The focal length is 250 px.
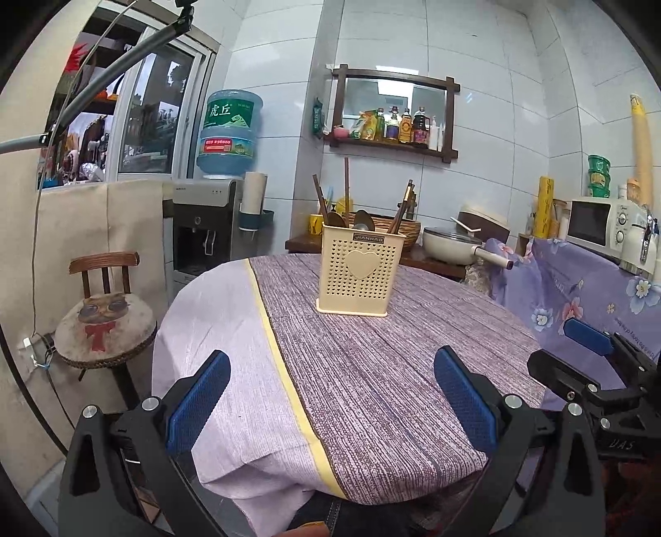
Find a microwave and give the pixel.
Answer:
(599, 227)

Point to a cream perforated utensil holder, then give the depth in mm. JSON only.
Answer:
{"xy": [357, 271], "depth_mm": 423}

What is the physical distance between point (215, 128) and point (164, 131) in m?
0.300

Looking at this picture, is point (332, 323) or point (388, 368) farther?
point (332, 323)

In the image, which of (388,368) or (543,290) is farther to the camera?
(543,290)

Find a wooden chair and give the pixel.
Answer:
[103,314]

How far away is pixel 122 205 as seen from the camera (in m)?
0.659

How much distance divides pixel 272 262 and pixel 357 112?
112.7 centimetres

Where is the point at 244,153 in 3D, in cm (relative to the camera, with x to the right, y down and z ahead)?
(-35.9, -51.1, 91.3)

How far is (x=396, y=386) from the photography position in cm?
27.3

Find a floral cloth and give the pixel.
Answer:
(587,285)

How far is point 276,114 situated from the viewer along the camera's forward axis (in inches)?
38.59

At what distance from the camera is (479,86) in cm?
102.3

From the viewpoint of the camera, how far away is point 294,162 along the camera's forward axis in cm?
103.2

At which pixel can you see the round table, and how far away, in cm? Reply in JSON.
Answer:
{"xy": [372, 372], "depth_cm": 29.6}

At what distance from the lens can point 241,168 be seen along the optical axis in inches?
37.52

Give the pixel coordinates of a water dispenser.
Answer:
(207, 223)

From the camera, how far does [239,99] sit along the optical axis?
2.577 ft

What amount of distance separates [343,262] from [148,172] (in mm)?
975

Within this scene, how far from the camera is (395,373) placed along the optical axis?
0.298 m

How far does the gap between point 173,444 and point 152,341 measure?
1.901 ft

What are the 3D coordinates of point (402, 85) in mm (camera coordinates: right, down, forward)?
(418, -1135, 1142)

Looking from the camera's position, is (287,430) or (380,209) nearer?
(287,430)
